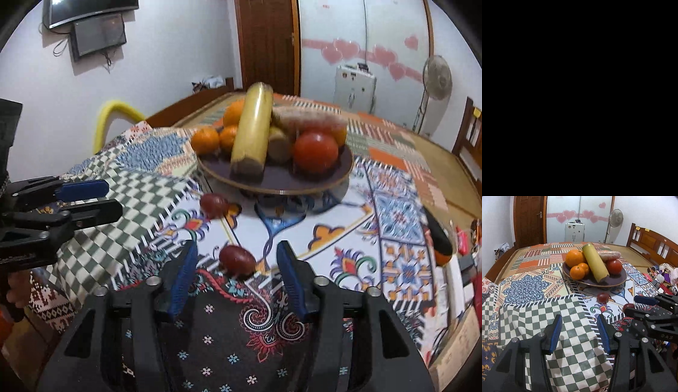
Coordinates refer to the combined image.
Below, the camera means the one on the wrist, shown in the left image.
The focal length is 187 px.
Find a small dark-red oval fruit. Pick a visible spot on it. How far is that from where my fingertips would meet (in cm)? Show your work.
Where the fingertips would meet: pixel (237, 251), depth ≈ 12.9 cm
Small dark-red oval fruit: pixel (237, 260), depth ≈ 12.3 cm
Ahead = object depth − fingertip depth = 12.3 − 12.9 = -0.6 cm
Right of the fingertips ≈ 0.0 cm
Down from the fingertips ≈ 0.4 cm
Distance = √(ahead² + right² + down²) = √((-0.6)² + 0.0² + 0.4²) = 0.7 cm
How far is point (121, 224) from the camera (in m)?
0.18
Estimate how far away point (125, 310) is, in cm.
6.0
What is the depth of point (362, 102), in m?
1.18
